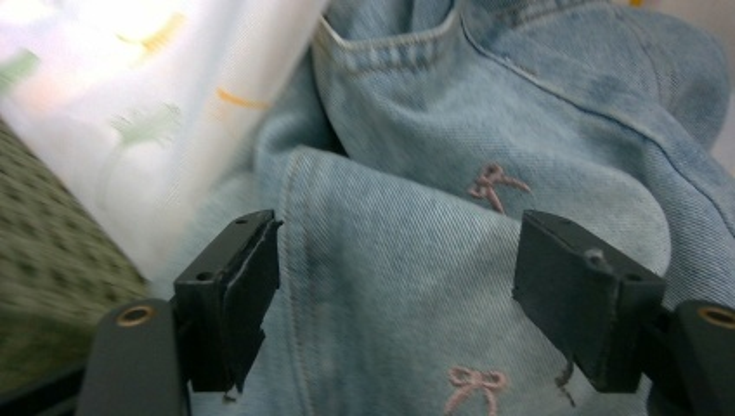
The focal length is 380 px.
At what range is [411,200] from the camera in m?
0.098

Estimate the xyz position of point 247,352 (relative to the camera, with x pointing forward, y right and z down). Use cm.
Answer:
(7.5, -2.4, 2.9)

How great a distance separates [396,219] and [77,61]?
0.303m

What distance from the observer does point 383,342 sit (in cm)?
9.9

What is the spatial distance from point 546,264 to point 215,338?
69mm

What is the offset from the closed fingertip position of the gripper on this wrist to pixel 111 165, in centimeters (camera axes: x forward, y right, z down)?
(11.1, -16.3, -3.3)

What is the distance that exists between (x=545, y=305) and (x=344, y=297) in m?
0.050

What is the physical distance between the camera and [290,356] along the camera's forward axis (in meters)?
0.101

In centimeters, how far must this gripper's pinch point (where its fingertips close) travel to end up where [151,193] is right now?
16.6

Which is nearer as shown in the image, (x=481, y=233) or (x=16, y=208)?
(x=481, y=233)

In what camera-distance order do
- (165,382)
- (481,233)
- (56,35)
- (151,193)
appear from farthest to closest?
(56,35), (151,193), (481,233), (165,382)

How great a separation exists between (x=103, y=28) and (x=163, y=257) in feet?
0.708

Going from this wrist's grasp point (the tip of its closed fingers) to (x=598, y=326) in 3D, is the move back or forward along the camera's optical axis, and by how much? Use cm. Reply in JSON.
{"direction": "back", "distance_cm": 4.7}

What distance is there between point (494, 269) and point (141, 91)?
10.33 inches

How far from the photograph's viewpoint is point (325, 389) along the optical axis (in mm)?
102

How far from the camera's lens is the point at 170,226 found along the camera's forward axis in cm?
20.2

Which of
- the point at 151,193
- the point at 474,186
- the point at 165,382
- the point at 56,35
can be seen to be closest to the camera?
the point at 165,382

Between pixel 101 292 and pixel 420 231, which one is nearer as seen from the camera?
pixel 420 231

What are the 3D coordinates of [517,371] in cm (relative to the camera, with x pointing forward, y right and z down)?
(9.5, 3.8, 4.2)

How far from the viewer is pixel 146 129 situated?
23.7cm

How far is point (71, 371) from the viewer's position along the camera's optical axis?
61 millimetres

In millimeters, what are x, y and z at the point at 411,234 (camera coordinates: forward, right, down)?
(96, 11, 7)

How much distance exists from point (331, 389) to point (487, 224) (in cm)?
6.1

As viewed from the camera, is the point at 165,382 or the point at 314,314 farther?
the point at 314,314

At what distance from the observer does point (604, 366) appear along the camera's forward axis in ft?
0.217

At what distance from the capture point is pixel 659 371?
0.061m

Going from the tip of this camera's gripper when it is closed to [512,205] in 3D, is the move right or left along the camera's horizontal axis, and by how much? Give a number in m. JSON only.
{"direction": "right", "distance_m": 0.035}
